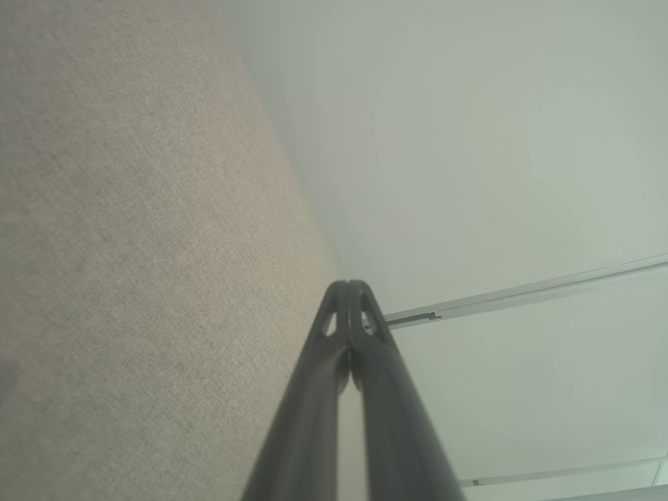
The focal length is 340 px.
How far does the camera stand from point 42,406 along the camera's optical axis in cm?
13.7

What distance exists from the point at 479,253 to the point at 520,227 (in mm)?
120

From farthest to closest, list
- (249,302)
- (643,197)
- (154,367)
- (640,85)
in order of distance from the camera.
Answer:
1. (643,197)
2. (640,85)
3. (249,302)
4. (154,367)

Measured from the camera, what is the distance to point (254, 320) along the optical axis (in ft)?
0.900

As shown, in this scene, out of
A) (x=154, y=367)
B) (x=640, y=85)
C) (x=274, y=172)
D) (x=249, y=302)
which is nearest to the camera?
(x=154, y=367)

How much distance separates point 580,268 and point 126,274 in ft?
3.336

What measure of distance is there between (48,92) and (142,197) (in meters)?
0.063

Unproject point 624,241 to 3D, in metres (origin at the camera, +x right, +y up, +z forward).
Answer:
(0.736, 0.024, 0.804)

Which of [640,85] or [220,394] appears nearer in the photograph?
[220,394]

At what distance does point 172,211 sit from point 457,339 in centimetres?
100.4

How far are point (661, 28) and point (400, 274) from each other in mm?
721

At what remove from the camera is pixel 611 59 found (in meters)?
0.596

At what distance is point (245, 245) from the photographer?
29.2 centimetres

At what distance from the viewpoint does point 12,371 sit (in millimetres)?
131

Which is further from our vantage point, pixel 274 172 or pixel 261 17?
pixel 261 17

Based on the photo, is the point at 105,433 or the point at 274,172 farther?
the point at 274,172

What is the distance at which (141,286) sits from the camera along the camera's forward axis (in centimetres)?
18.9

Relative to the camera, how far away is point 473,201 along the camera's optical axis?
31.30 inches

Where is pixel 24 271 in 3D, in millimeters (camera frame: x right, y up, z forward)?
(-126, -9, 142)

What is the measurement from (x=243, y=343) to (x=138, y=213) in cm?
11.5

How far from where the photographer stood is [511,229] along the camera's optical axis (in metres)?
0.835

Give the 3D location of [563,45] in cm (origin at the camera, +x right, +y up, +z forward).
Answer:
(41.9, 37.5, 59.6)

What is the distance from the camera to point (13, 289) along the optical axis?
0.450 feet
